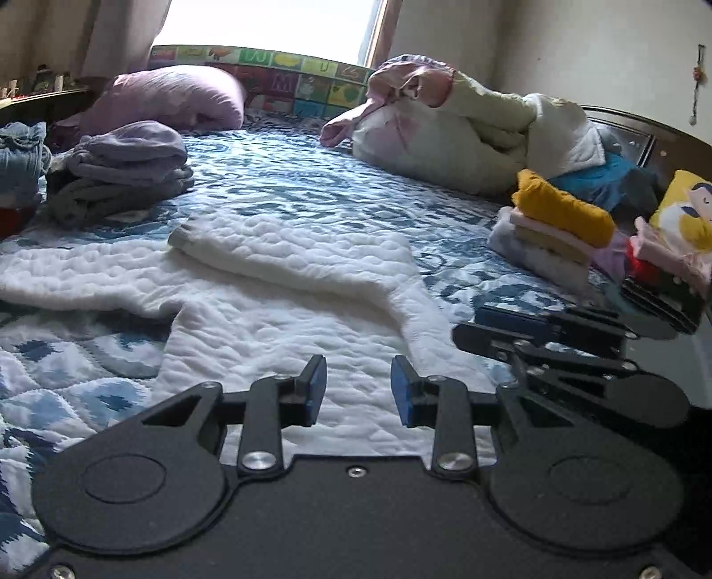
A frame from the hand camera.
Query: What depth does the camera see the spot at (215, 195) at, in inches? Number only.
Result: 18.7
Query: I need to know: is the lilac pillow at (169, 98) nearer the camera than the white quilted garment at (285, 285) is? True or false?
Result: False
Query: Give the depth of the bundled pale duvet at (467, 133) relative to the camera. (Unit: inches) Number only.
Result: 33.3
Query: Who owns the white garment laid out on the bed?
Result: The photo can't tell me that.
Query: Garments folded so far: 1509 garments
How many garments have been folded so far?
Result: 1509 garments
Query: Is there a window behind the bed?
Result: Yes, there is.
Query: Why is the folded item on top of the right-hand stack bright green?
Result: It isn't green; it's mustard yellow.
